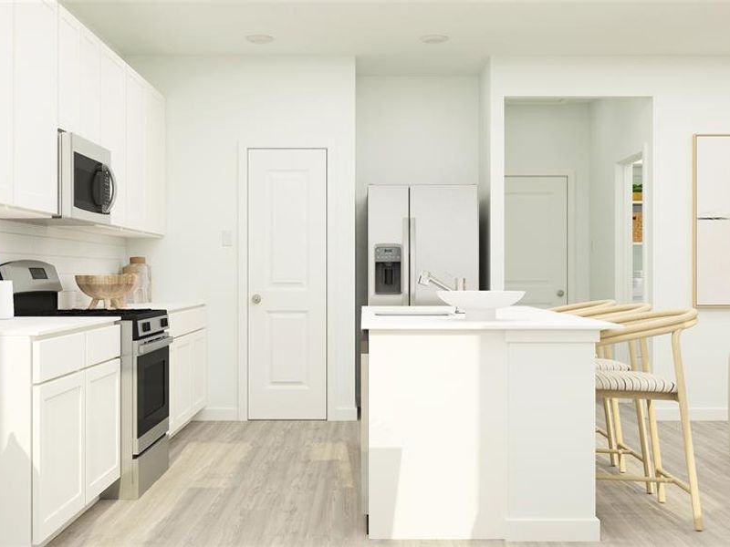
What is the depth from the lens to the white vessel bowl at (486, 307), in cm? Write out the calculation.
Opposite edges: (437, 294), (524, 294)
Actual size across the line of sight ~ 35.7 cm
Size in pixels = 524 - 437 = 87 px
Focal length ~ 700 px
Depth = focal length * actual size / size in pixels = 700 * 35.7 / 87 = 287.2 cm
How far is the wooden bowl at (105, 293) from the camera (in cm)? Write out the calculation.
Opposite edges: (75, 282), (136, 280)
Actual size across the line of sight ~ 32.5 cm
Size in pixels = sqrt((136 - 75)**2 + (282 - 280)**2) = 61 px
Depth = focal length * actual size / size in pixels = 700 * 32.5 / 61 = 373.0 cm
